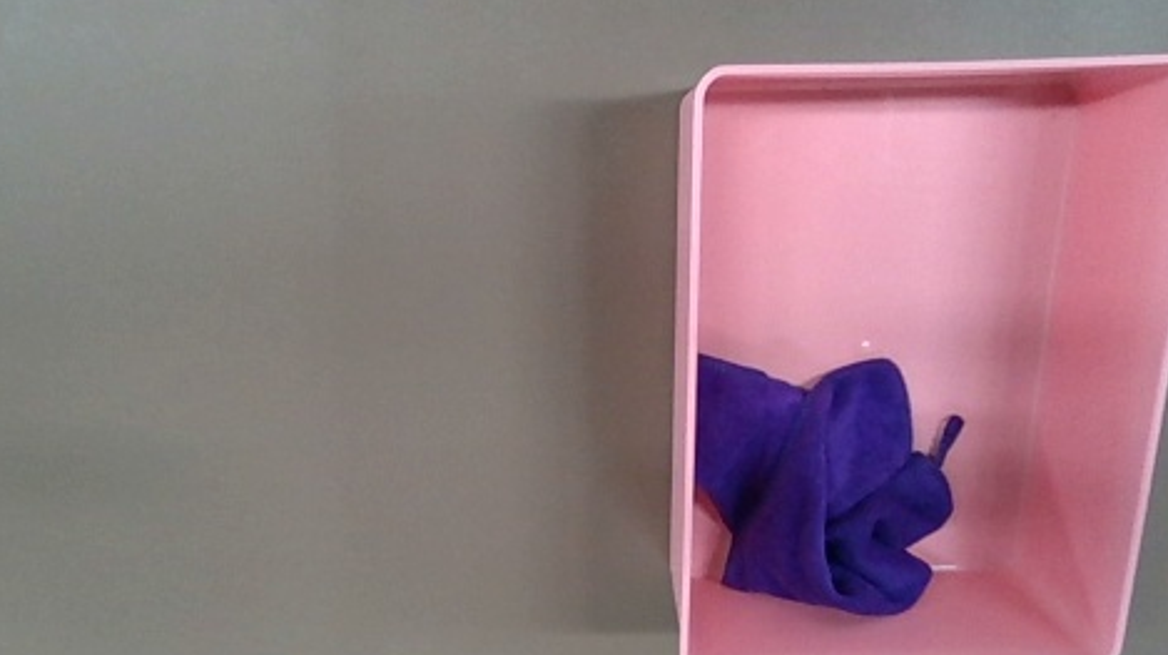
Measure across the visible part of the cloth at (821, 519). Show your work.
Actual span: about 13.7 cm
Endpoints: (816, 606), (831, 372)
Apparent span = sqrt((831 - 816)^2 + (606 - 372)^2) = 234 px
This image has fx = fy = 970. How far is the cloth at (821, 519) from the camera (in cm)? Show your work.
Distance from the camera = focal length * actual span / apparent span = 970 * 13.7 / 234 = 56.8 cm
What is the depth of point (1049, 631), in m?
0.553
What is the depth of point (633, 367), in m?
0.582
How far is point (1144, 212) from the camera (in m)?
0.485
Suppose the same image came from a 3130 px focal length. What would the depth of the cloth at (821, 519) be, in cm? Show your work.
Distance from the camera = focal length * actual span / apparent span = 3130 * 13.7 / 234 = 183.3 cm
